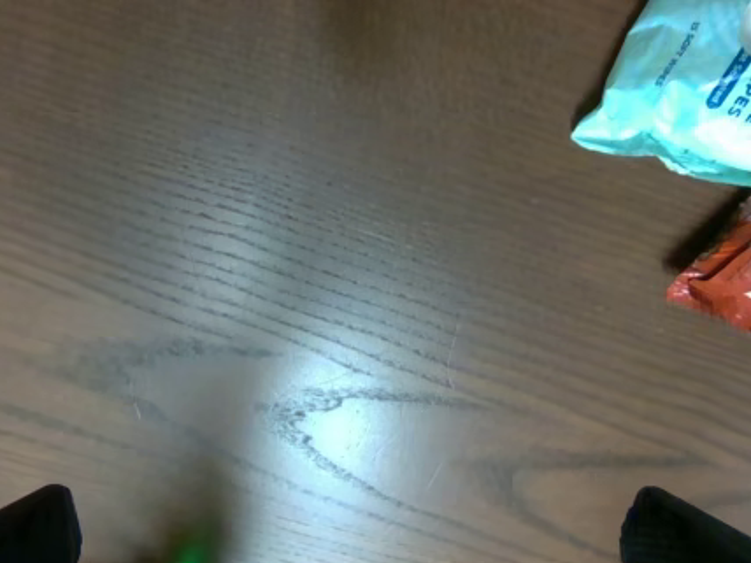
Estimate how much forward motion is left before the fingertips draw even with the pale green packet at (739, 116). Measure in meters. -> 0.123 meters
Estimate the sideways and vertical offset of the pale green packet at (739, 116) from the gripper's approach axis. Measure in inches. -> 5.0 inches right / 2.0 inches up
